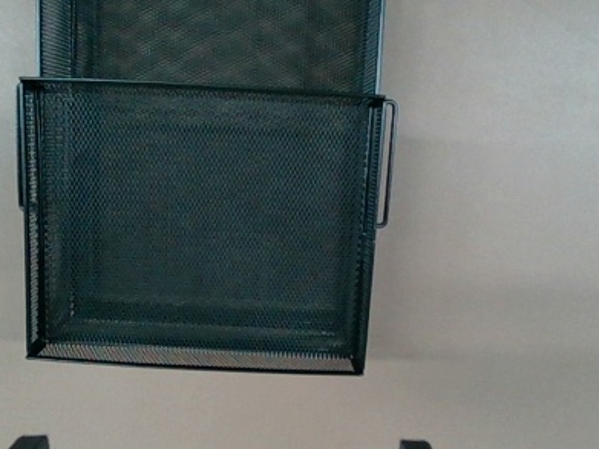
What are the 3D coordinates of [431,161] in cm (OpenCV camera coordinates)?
(12.2, -5.9, 56.4)

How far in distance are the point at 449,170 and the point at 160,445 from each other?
0.394 meters

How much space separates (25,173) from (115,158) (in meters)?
0.132

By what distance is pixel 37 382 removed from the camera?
1.883 ft

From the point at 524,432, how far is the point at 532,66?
14.19 inches

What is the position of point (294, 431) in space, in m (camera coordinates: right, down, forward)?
(-0.005, 0.209, 0.594)

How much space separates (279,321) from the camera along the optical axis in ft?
1.857

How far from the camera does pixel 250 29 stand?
53.8cm

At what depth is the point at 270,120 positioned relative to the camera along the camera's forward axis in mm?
546

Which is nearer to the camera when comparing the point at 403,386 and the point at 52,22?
the point at 52,22

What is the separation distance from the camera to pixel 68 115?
0.458 metres

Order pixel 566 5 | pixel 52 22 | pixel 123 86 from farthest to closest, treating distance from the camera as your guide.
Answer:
pixel 566 5, pixel 52 22, pixel 123 86

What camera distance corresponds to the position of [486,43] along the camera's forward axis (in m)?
0.552

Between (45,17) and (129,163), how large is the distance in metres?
0.154

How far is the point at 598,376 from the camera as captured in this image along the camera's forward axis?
602 millimetres

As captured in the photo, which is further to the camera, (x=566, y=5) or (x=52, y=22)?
(x=566, y=5)

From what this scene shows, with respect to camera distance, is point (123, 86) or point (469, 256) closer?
point (123, 86)

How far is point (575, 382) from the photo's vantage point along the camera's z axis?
1.973 ft

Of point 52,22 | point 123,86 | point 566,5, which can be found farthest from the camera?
point 566,5

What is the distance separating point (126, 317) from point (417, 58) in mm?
361

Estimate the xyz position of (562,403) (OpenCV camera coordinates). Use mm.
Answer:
(265, 181, 604)

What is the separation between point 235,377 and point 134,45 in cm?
33.0

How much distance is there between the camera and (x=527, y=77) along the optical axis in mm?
558
